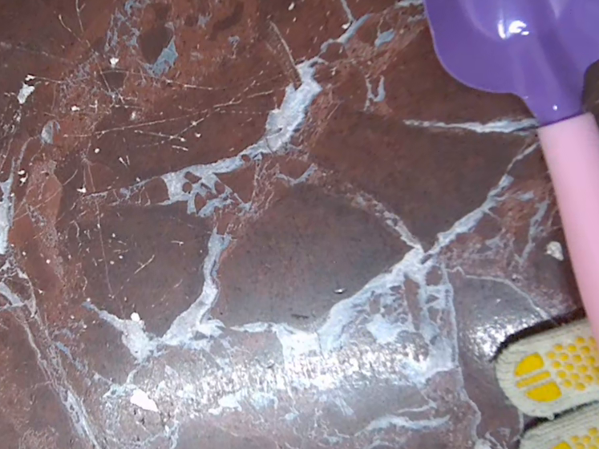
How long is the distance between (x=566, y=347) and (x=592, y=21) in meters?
0.115

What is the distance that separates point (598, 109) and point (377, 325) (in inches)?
4.54

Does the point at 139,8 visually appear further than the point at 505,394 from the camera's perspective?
No

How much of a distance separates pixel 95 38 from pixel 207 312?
5.27 inches

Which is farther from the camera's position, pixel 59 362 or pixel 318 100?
pixel 59 362

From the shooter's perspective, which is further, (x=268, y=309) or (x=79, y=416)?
(x=79, y=416)

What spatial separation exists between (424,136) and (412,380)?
0.330ft

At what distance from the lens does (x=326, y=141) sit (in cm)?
23.8

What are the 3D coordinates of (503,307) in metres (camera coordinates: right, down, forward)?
(0.080, 0.031, 0.248)

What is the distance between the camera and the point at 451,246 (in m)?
0.244

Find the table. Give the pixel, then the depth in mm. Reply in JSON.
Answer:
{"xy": [181, 133], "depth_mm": 243}

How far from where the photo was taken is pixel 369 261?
0.249 meters

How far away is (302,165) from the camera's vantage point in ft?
0.792

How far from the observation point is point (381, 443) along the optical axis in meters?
0.269

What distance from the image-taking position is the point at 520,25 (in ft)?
0.704

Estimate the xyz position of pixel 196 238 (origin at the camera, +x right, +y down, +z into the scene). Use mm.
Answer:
(-51, 6, 255)

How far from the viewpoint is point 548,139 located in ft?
0.716

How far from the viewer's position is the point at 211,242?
0.254 metres
